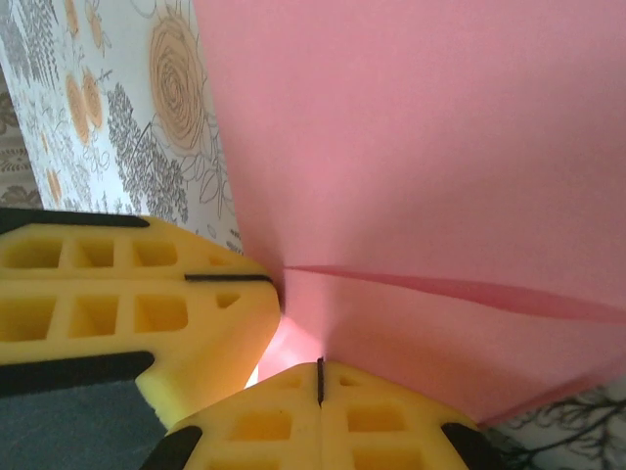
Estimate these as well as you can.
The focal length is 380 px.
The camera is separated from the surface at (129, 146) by one hundred sixty-nine millimetres.
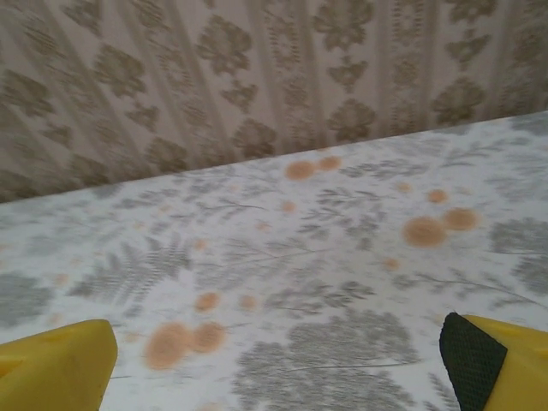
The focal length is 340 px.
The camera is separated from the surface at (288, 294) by three hundred thirty-four millimetres.
